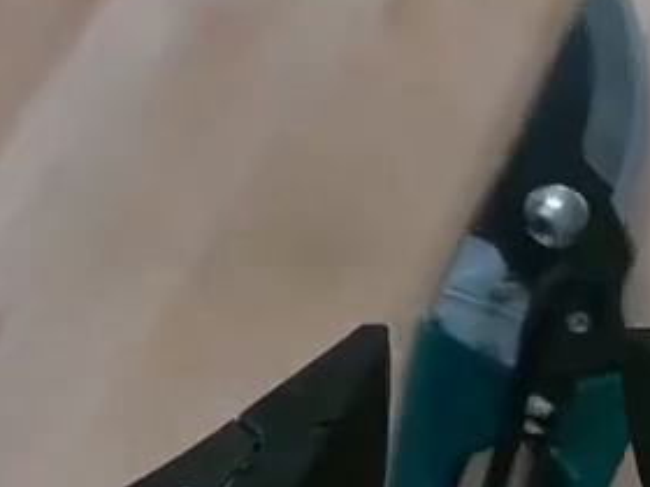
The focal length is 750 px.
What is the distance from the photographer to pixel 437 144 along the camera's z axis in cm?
15.0

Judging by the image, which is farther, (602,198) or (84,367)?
(84,367)

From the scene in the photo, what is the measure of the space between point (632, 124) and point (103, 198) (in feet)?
0.345

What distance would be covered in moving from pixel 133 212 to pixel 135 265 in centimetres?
1.1

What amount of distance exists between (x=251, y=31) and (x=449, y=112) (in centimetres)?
4.2

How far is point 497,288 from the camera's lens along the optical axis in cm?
13.9

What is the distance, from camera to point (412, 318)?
0.155 m

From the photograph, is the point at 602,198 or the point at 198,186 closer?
the point at 602,198

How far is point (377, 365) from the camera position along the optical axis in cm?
9.2

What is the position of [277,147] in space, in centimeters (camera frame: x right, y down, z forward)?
(-0.9, -1.9, 15.3)

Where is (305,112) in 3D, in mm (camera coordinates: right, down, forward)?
(-3, -26, 152)

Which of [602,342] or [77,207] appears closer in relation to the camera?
[602,342]

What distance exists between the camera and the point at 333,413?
78 mm

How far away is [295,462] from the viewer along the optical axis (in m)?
0.068

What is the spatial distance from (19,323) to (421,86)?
0.094m

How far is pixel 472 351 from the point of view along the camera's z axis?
0.465 ft

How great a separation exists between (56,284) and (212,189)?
3.7cm

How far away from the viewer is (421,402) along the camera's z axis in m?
0.146

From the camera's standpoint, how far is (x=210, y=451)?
0.236 feet

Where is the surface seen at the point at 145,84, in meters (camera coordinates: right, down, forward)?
(-0.034, -0.031, 0.154)
